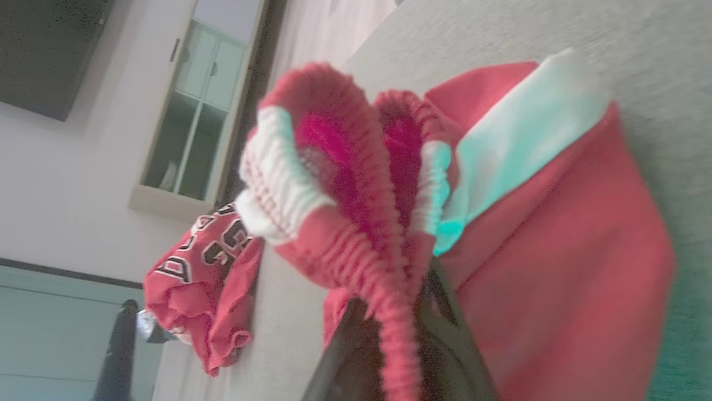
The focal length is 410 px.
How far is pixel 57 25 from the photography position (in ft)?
7.478

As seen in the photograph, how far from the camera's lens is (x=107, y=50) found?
2473mm

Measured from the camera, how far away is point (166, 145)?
7.351 ft

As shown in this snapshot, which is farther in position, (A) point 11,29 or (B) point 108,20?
(B) point 108,20

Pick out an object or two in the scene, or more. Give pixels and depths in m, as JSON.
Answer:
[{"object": "dark wall-mounted screen", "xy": [2, 9], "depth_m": 2.163}]

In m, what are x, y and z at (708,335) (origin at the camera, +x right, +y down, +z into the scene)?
(0.101, 0.038, 0.101)

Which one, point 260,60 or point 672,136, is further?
point 260,60

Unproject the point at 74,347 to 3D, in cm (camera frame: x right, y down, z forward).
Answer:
(-149.8, 78.7, 221.7)

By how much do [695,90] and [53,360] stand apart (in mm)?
2784

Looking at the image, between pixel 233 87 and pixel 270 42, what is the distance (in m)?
0.610

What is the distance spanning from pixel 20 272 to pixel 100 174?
616mm

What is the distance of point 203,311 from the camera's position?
1.575 ft

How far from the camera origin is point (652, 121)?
0.132 m

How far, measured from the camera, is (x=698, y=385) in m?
0.100

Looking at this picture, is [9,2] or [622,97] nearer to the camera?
[622,97]

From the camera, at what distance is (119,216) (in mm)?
2283

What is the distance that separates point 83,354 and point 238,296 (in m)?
2.321

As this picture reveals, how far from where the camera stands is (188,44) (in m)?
2.356
